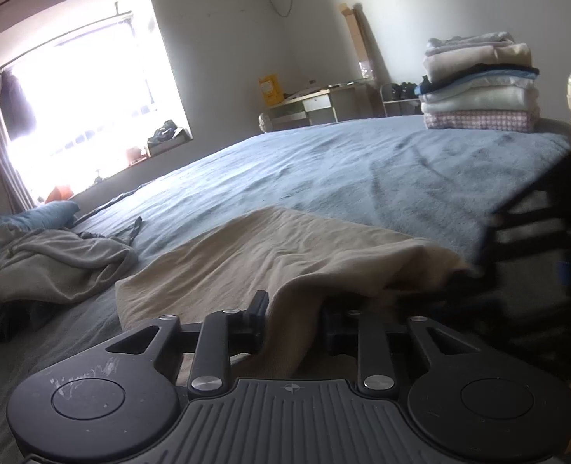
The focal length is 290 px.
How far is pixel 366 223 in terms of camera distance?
298 millimetres

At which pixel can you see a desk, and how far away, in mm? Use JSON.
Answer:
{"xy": [319, 104], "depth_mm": 1879}

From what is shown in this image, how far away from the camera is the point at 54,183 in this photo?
5.921 ft

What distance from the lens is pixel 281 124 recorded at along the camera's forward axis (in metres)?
2.252

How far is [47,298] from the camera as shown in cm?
34.1

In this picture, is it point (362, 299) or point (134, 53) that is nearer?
point (362, 299)

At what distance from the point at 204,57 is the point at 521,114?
7.328 ft

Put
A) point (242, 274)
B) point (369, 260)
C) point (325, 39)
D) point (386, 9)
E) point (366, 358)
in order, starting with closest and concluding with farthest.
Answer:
point (366, 358), point (369, 260), point (242, 274), point (386, 9), point (325, 39)

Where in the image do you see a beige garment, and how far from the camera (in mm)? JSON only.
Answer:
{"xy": [276, 247], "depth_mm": 253}

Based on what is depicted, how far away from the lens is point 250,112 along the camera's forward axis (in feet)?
7.362

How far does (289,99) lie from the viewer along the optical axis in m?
2.094

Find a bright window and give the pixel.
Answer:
[82,100]

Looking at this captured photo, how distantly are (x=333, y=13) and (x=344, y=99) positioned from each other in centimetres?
81.0

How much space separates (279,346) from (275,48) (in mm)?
2698

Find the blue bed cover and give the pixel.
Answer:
(350, 162)

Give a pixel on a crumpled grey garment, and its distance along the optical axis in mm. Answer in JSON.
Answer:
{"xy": [54, 259], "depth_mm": 419}

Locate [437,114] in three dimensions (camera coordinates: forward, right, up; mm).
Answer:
(568, 350, 272)

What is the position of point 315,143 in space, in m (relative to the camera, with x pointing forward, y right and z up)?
(0.827, 0.087, 0.259)

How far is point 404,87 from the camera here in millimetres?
1598

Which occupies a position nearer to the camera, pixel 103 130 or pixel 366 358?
pixel 366 358

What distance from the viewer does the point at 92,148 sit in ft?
6.939

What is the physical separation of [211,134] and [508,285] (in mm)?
2252
